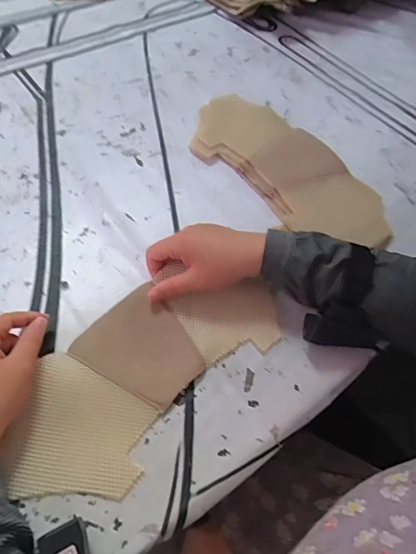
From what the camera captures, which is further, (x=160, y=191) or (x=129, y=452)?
(x=160, y=191)

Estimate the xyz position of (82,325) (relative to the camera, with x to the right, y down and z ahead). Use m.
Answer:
(-0.135, 0.051, 0.463)

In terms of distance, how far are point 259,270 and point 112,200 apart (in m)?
0.233

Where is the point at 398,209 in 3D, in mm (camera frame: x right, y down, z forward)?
(267, -95, 581)

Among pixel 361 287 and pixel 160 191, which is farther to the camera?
pixel 160 191

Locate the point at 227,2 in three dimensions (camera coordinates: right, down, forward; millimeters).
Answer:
(42, -602, 897)

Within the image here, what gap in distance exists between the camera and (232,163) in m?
0.604

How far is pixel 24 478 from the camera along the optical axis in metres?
0.373

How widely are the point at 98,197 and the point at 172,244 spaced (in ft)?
0.555

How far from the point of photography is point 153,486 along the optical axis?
0.378 metres

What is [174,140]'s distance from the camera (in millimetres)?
635

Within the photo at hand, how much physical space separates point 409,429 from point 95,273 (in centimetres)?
53.8

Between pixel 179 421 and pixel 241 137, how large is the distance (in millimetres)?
404

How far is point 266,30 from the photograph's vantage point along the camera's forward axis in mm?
869

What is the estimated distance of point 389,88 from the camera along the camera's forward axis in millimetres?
767

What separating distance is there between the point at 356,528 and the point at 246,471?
112 mm

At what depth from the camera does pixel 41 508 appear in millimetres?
368

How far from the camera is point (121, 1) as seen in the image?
35.08 inches

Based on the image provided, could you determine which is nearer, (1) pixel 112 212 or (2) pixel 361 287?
(2) pixel 361 287

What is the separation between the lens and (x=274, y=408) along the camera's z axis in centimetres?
42.0

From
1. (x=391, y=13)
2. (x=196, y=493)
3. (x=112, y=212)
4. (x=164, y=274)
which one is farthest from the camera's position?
(x=391, y=13)

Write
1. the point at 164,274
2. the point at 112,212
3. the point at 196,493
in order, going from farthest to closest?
the point at 112,212 > the point at 164,274 > the point at 196,493

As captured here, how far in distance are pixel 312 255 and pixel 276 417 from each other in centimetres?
16.3
